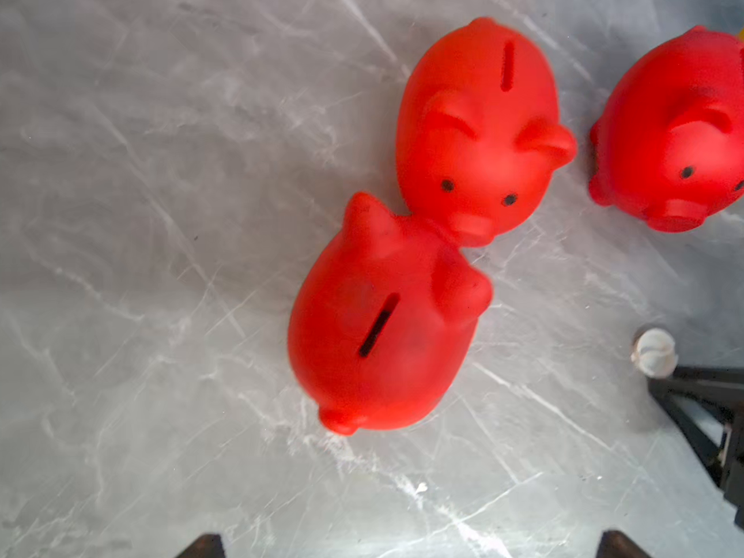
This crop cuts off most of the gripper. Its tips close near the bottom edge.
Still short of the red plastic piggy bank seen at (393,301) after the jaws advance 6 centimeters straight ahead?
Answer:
Yep.
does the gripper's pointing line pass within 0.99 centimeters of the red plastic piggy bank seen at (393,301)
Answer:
Nope.
